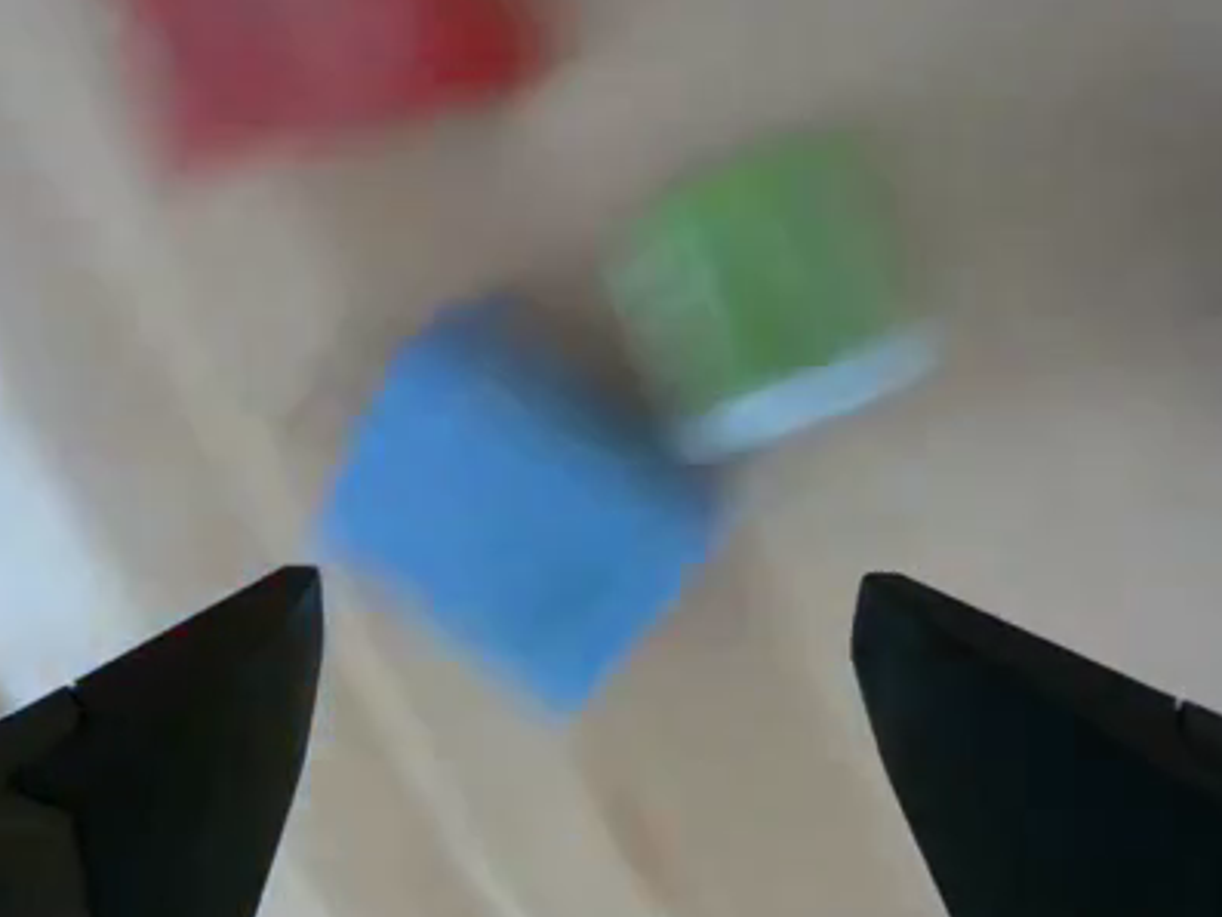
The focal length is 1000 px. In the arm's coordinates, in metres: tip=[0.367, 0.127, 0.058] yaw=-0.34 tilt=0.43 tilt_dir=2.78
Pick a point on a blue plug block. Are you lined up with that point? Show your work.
Blue plug block: pixel (515, 506)
Where the gripper would land: (719, 432)
Offset right in the picture ≈ -0.024 m
Offset up in the picture ≈ -0.006 m
Picture right, in the arm's axes = (cos(yaw), sin(yaw)) = (cos(-0.34), sin(-0.34)) = (0.943, -0.333)
Picture up, in the arm's axes = (-sin(yaw), cos(yaw)) = (0.333, 0.943)
Move = offset right × picture right + offset up × picture up = -0.024 × (0.943, -0.333) + (-0.006) × (0.333, 0.943) = (-0.025, 0.002) m
Goal = tip + move = (0.367, 0.127) + (-0.025, 0.002) = (0.342, 0.129) m
Length of the move = √((-0.025)² + 0.002²) = 0.025 m
Lined up (within 0.02 m)? 0.025 ≥ 0.02, so no
